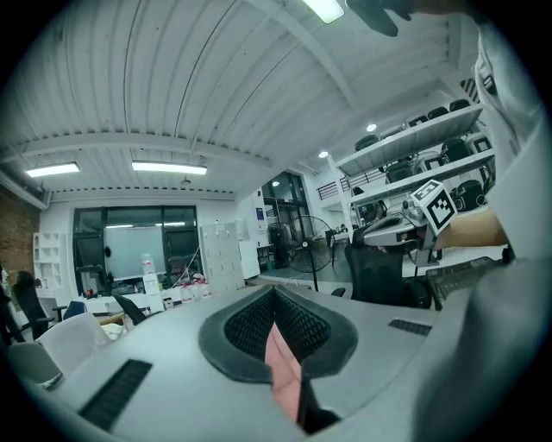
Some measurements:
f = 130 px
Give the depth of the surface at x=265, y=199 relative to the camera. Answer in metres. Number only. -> 5.20
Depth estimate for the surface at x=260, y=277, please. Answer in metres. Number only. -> 3.29
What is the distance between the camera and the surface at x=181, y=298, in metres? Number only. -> 2.24
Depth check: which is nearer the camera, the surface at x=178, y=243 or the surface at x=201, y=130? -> surface at x=201, y=130
